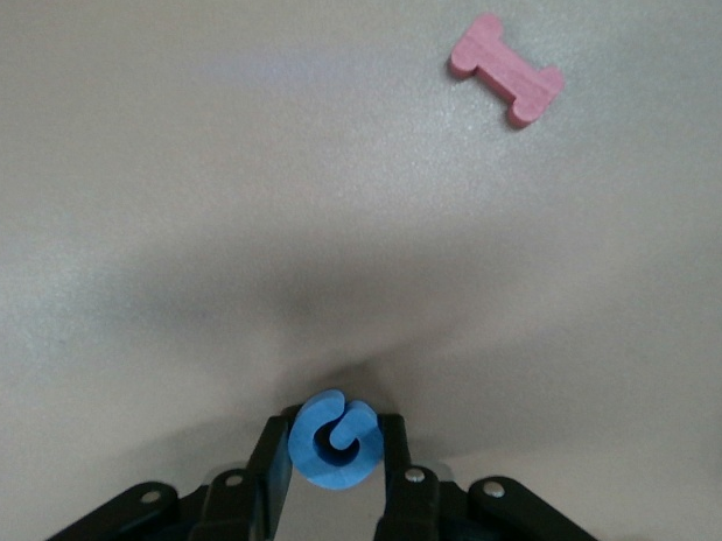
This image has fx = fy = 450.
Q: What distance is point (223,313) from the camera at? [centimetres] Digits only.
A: 15.3
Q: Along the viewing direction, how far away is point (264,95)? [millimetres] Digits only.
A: 142
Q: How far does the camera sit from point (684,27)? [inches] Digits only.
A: 5.2
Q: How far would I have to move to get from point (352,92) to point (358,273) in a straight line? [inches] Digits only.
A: 2.2
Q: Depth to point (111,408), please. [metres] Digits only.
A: 0.160
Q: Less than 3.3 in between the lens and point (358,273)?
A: No.
